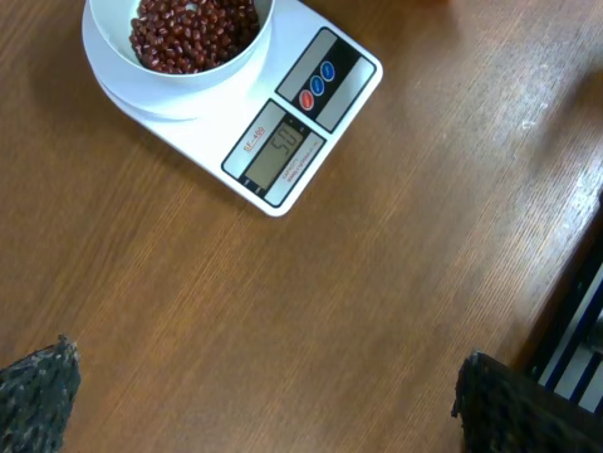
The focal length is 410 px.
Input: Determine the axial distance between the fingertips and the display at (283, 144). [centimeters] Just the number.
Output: 24.4
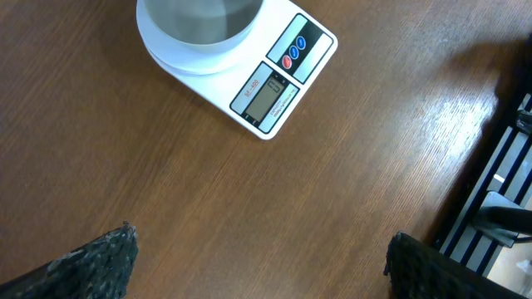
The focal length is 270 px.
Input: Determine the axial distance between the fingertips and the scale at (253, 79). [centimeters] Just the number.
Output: 24.6
